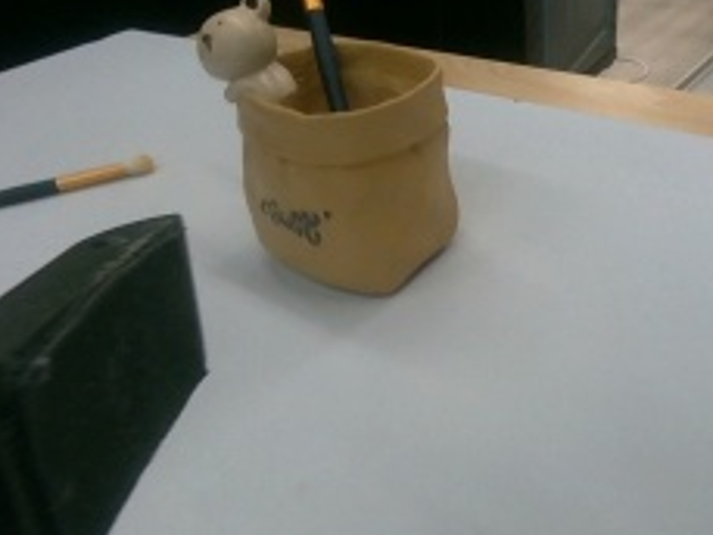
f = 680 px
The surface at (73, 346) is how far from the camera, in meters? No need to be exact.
Its depth is about 0.07 m.
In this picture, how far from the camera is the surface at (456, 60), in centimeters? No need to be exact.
About 53 cm from the camera.
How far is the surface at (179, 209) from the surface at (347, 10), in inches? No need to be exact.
About 43 in.
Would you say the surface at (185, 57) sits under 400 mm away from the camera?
no
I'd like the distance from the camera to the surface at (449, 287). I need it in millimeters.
264 mm, roughly.
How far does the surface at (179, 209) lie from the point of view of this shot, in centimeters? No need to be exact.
I'd estimate 35 cm.
